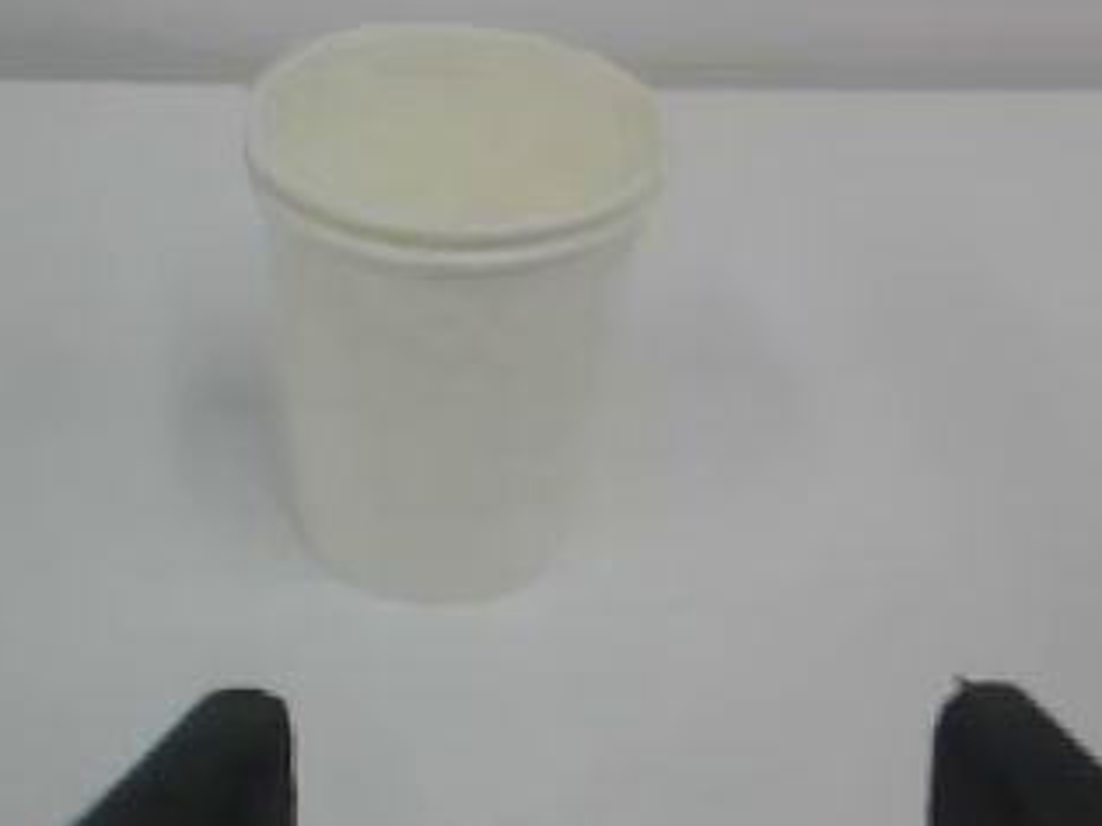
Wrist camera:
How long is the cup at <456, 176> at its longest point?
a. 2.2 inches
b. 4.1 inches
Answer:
b.
